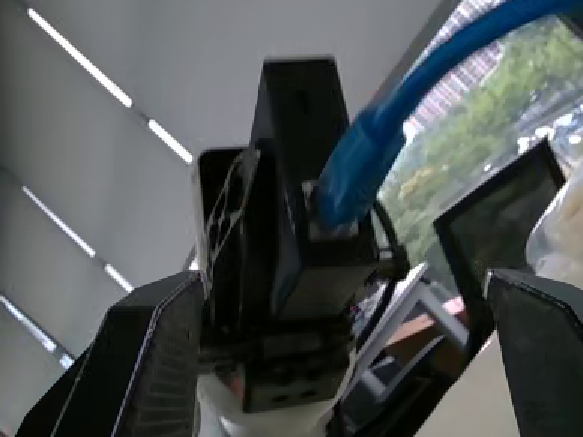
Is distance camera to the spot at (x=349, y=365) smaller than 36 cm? Yes
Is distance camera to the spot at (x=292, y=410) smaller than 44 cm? Yes
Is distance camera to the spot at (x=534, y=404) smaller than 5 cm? No
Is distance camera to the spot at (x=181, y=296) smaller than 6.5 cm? No
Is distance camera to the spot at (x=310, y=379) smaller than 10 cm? No
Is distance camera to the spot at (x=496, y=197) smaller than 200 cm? Yes
